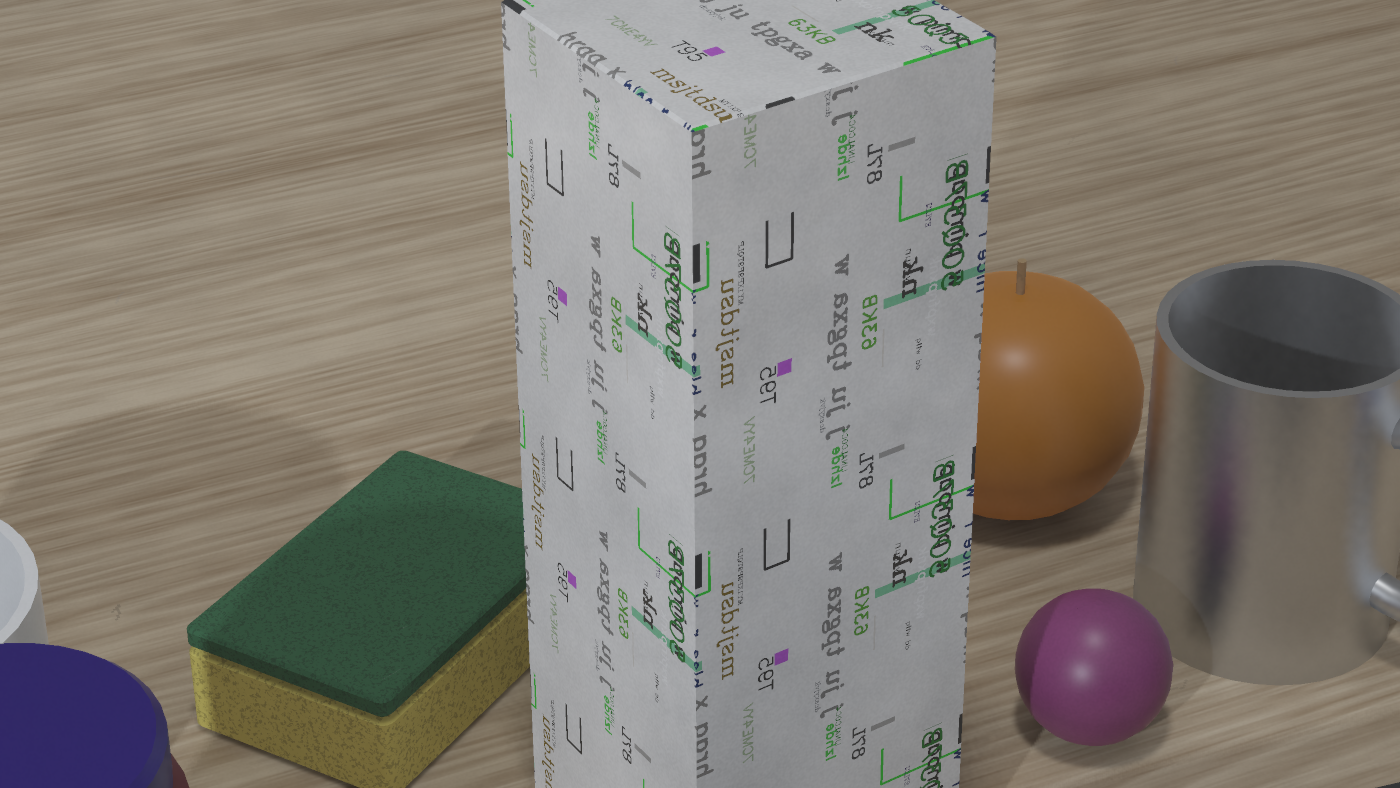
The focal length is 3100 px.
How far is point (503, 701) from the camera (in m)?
0.81
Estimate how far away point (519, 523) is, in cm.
82.0
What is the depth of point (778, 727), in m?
0.69
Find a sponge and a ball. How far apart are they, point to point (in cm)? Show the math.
Sponge: at (373, 626), depth ≈ 78.2 cm
Ball: at (1093, 667), depth ≈ 76.7 cm
Gap across the image ≈ 18.0 cm
Depth gap = 78.2 - 76.7 = 1.5 cm
Total distance = √(gap across the image² + depth gap²) = √(18.0² + 1.5²) = 18.1 cm
